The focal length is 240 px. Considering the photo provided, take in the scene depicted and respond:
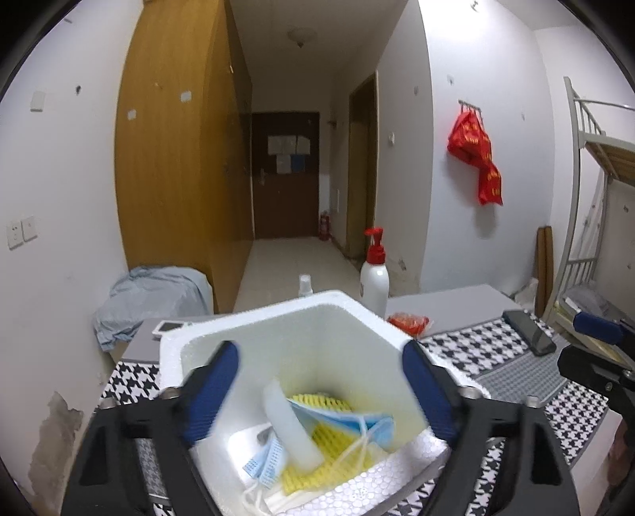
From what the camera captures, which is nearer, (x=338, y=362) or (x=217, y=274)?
(x=338, y=362)

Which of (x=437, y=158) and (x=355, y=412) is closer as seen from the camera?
(x=355, y=412)

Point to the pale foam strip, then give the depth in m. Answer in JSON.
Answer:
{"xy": [291, 428], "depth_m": 0.193}

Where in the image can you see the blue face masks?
[357, 416]

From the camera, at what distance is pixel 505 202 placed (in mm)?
1358

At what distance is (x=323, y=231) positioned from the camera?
377.7 centimetres

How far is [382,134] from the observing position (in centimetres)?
173.7

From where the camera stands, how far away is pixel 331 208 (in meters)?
3.594

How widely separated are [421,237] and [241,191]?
6.662 feet

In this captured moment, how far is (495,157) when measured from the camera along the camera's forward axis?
1.212 m

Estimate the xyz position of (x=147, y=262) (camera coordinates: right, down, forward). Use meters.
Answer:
(-1.055, -0.083, 1.229)

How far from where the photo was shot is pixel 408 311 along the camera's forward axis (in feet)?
1.667

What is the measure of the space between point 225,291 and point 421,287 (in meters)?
1.351

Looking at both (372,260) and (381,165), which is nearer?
(372,260)

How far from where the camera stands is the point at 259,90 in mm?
2882

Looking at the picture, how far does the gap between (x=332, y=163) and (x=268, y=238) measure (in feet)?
5.122

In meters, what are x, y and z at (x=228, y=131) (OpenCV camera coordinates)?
(-0.771, -1.234, 1.709)

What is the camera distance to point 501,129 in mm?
1131

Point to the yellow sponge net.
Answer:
(329, 436)

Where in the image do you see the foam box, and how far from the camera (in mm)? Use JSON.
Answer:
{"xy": [254, 329], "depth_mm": 197}

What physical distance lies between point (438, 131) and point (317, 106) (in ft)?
9.230
